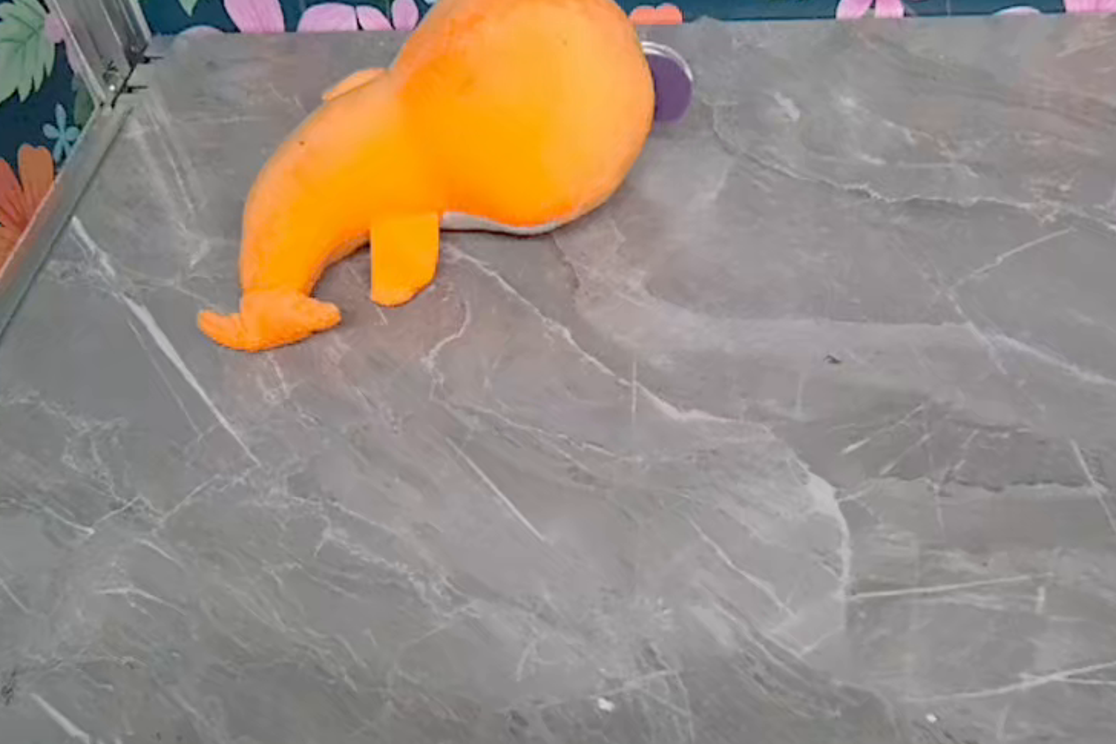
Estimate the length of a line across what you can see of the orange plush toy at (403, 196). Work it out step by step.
Actual span ≈ 21.9 cm
Edges: (222, 344), (625, 15)
Span in pixels = √((625 − 222)² + (344 − 15)²) = 520 px
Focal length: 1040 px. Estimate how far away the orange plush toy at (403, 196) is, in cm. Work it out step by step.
Distance = focal length × actual span / span in pixels = 1040 × 21.9 / 520 = 43.8 cm
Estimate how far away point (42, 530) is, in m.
0.413
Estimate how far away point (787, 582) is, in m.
0.371
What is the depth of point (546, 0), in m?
0.435
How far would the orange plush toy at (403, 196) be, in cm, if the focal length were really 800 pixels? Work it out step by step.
Distance = focal length × actual span / span in pixels = 800 × 21.9 / 520 = 33.7 cm
